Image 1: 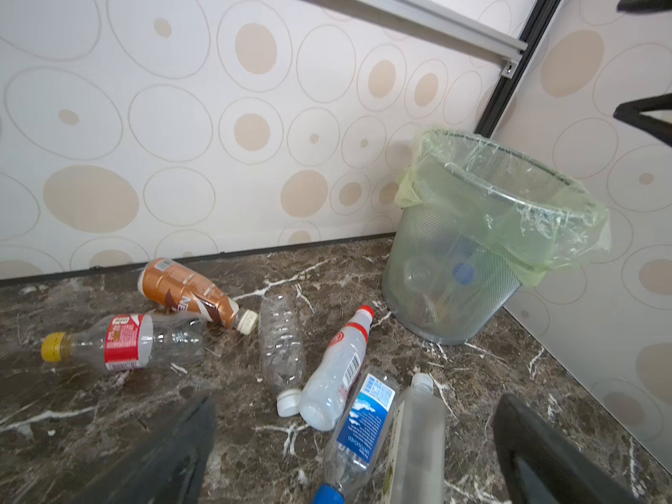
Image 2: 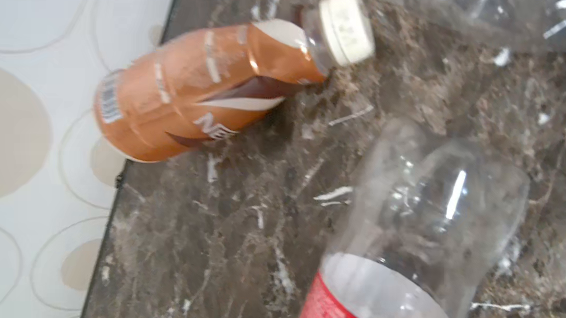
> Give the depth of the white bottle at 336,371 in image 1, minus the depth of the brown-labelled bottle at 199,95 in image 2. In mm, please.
174 mm.
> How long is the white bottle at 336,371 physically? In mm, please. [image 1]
Approx. 195 mm.
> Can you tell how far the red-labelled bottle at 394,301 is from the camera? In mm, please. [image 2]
Approx. 124 mm.
